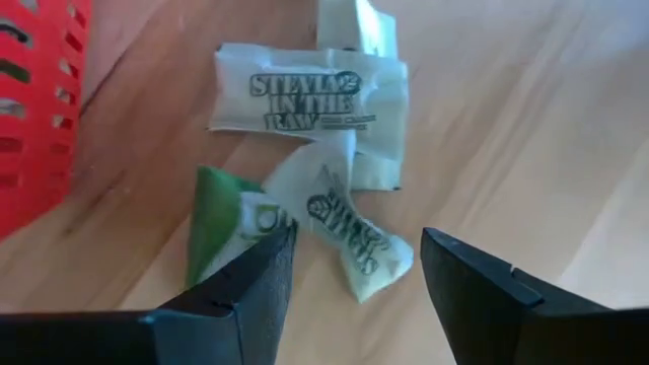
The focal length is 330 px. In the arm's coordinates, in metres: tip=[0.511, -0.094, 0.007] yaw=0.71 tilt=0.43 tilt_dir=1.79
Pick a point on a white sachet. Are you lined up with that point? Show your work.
White sachet: at (350, 225)
Where the gripper would land: (360, 239)
Error right in the picture ≈ -0.003 m
Error up in the picture ≈ 0.004 m
Picture right, in the arm's axes = (cos(yaw), sin(yaw)) = (cos(0.71), sin(0.71)) = (0.758, 0.652)
Picture up, in the arm's axes = (-sin(yaw), cos(yaw)) = (-0.652, 0.758)
Move = error right * picture right + error up * picture up = -0.003 * (0.758, 0.652) + 0.004 * (-0.652, 0.758) = (-0.005, 0.001) m
Target = tip + move = (0.511, -0.094) + (-0.005, 0.001) = (0.506, -0.093) m
Distance to move = sqrt((-0.005)^2 + 0.001^2) = 0.005 m
Lined up (within 0.02 m)? 0.005 < 0.02, so yes
